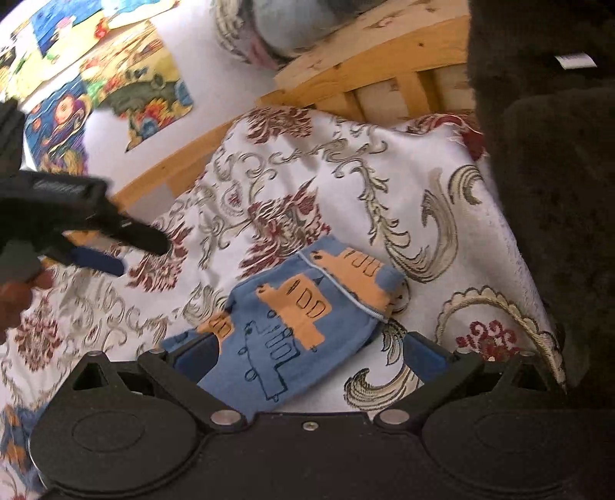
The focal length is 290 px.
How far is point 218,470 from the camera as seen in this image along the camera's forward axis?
38 mm

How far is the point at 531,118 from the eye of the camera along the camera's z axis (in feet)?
0.30

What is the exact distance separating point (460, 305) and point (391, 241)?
0.10 meters

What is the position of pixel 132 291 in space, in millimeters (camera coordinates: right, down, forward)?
(-322, 47, 444)

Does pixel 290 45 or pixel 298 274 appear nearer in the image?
pixel 298 274

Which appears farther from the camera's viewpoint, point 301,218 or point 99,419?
point 301,218

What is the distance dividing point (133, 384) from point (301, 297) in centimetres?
17.3

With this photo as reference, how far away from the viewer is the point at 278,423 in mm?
53

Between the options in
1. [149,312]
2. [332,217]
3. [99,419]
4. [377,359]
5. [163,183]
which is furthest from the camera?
[163,183]

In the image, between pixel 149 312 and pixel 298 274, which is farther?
pixel 149 312

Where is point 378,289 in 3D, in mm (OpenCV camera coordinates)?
(45, 16, 192)

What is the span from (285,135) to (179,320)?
1.197 ft

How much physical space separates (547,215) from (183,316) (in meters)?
0.37

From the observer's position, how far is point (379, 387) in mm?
158

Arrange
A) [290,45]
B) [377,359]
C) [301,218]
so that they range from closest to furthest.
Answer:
[377,359] < [301,218] < [290,45]

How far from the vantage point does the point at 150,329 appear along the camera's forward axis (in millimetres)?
352

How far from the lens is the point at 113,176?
653 millimetres

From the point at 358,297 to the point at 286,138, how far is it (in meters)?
0.38

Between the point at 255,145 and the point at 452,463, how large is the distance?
1.811 ft

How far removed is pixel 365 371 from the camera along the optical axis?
17.3cm

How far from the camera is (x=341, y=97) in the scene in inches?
18.41

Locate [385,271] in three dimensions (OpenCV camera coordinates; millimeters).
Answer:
(51, 4, 194)

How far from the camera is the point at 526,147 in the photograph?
0.322 ft
